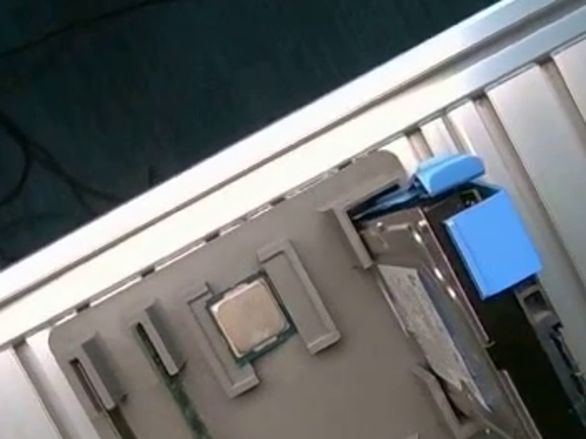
Input: Do you have the disk in sight? Format: JSON
Output: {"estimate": true}
Input: Work out how far the point at (115, 158) is from the camera's viewpoint. I need it in centimetres. Round it. Format: JSON
Output: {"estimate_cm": 119}
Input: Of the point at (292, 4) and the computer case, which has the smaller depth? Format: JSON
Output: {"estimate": null}
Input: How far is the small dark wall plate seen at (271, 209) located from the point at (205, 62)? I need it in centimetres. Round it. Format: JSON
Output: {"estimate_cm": null}
